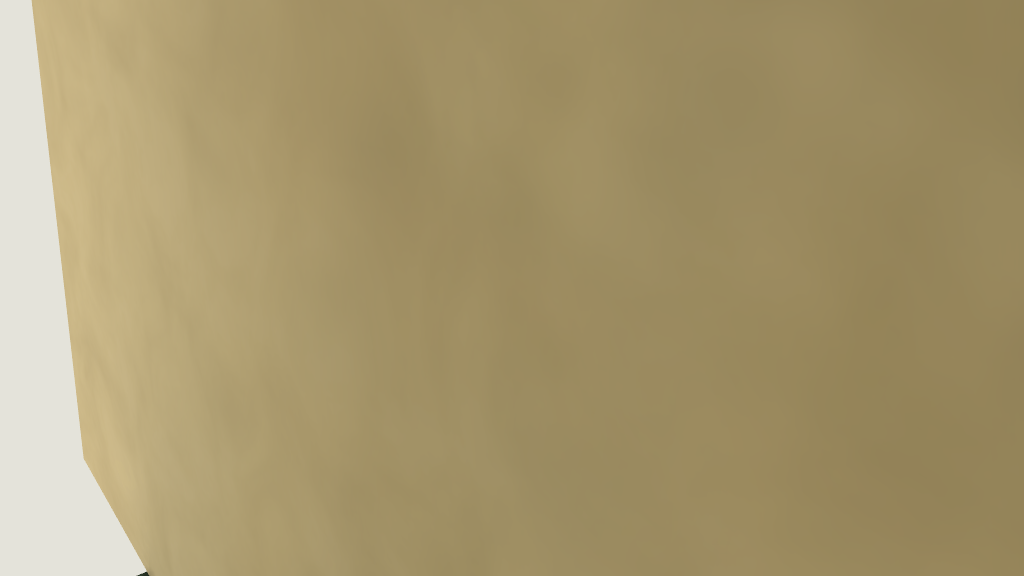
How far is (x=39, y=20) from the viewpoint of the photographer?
2350 mm

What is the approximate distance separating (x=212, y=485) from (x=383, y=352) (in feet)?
3.227

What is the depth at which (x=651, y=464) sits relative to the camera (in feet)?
2.830

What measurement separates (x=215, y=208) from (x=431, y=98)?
30.44 inches

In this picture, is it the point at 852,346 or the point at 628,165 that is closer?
the point at 852,346

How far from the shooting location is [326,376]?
1.402 m

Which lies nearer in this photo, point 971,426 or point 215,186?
point 971,426

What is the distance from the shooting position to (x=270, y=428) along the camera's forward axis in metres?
1.638

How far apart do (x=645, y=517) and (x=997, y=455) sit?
373 mm

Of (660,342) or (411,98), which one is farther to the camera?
(411,98)

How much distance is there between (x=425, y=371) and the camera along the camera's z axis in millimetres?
1161

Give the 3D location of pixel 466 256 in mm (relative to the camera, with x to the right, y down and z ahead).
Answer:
(-56, -39, 1035)

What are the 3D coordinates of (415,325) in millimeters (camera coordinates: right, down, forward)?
(-133, 52, 1157)

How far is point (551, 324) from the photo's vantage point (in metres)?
0.939

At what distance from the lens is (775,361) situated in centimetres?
72.4

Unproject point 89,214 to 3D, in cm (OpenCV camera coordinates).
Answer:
(-118.2, -20.6, 235.3)

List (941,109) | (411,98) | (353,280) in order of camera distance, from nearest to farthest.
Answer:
(941,109)
(411,98)
(353,280)

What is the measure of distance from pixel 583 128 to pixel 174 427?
1.670m

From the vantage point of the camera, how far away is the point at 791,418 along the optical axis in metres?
0.723

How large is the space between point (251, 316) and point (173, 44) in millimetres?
550

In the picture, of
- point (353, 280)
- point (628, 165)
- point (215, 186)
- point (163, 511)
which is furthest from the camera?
point (163, 511)

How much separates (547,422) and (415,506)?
1.235 ft

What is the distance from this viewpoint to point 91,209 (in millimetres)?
2326
